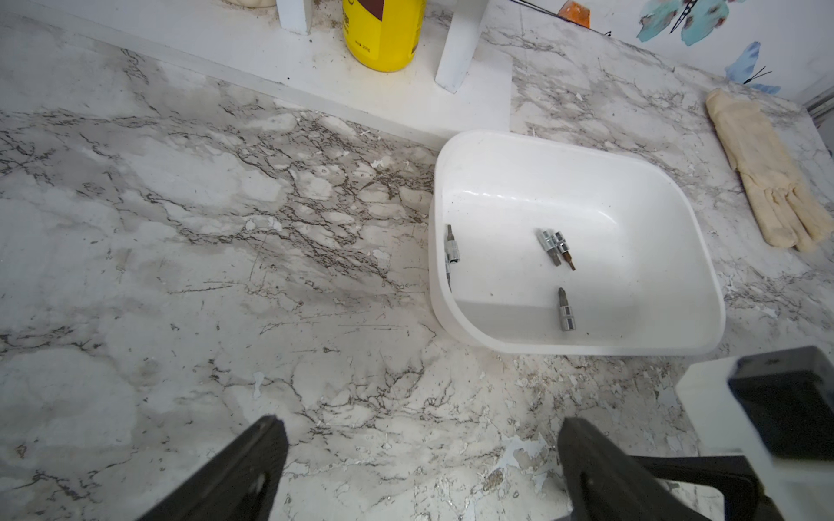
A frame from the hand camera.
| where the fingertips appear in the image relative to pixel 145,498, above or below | above |
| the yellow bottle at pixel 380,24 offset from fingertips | 3.4 cm to the left, 14.7 cm up and 24.4 cm forward |
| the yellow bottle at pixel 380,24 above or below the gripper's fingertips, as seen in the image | above |
